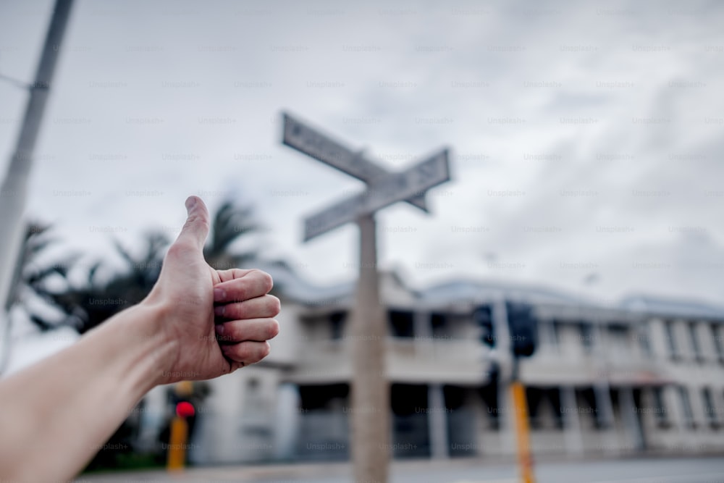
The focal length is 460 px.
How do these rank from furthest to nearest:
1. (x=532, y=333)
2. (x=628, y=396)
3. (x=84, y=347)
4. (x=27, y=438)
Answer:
1. (x=628, y=396)
2. (x=532, y=333)
3. (x=84, y=347)
4. (x=27, y=438)

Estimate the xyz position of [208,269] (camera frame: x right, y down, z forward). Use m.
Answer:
(-0.45, 0.08, 1.34)

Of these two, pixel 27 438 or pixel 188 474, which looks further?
pixel 188 474

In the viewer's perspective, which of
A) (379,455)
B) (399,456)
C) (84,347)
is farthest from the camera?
(399,456)

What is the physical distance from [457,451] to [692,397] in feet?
49.9

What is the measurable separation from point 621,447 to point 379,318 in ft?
80.7

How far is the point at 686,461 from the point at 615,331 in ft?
30.7

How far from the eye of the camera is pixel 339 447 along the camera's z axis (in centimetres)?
1850

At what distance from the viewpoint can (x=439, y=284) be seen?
86.1 feet

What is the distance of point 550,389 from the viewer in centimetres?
2311

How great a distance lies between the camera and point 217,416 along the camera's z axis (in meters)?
18.2

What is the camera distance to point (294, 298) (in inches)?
858

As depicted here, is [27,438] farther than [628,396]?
No

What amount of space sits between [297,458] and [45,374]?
19.7 meters

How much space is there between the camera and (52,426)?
0.88 m

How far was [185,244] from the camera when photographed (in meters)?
1.32

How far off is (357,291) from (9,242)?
280cm

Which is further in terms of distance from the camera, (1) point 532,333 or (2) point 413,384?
(2) point 413,384

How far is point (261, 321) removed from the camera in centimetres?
136

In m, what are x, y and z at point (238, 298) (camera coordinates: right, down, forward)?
(-0.36, 0.17, 1.36)

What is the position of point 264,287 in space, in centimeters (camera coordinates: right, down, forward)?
(-29, 14, 138)

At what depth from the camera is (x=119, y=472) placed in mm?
13156

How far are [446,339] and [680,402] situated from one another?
47.2 ft
